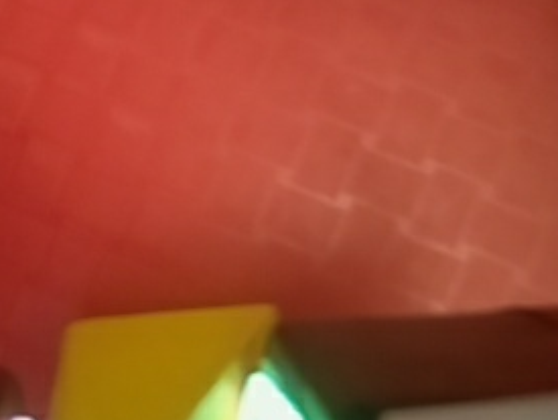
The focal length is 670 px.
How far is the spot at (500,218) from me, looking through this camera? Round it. 9 cm
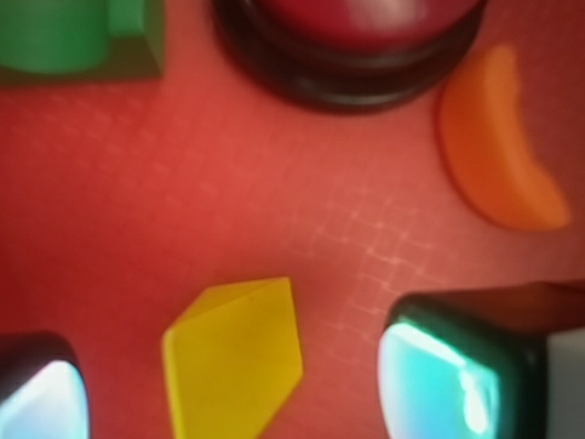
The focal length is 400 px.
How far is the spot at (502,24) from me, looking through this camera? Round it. 14 cm
